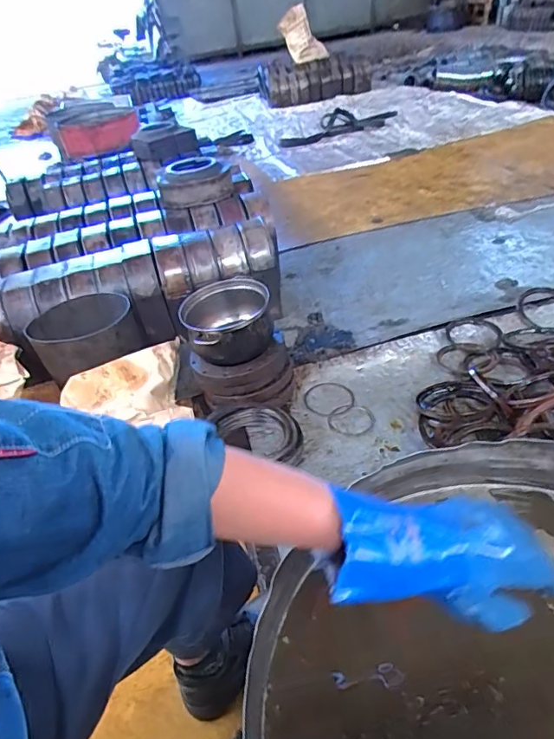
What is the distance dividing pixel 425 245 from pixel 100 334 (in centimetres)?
123.0

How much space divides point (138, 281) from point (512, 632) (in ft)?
4.283

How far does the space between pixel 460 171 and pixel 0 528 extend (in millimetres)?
2634

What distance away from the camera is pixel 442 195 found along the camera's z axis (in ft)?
7.562

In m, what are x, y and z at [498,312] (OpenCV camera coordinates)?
(0.640, -0.160, 1.431)

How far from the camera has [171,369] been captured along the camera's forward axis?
123.3 cm

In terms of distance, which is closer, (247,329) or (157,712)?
(157,712)

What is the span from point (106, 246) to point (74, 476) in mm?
1573

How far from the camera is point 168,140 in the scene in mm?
2682

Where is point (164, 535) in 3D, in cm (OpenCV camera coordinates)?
(-8.0, 11.9, 33.3)

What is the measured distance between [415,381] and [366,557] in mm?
916

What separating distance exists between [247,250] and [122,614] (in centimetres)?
119.8

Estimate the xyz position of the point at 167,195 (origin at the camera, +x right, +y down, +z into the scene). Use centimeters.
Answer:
(-39.9, -62.1, 181.6)

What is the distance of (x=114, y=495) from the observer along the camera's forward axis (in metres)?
0.300

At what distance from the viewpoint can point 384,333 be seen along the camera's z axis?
1.409 metres

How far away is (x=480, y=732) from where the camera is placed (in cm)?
45.2

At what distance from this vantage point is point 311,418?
3.851ft

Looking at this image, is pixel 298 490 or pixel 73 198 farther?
pixel 73 198

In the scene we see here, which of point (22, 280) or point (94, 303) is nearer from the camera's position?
point (94, 303)

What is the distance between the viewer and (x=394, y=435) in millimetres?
1112

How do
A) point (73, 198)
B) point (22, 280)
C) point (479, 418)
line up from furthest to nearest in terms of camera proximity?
point (73, 198) → point (22, 280) → point (479, 418)

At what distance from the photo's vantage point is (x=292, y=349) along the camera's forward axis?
1363mm

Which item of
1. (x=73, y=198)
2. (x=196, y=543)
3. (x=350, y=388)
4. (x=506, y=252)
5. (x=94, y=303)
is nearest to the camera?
(x=196, y=543)
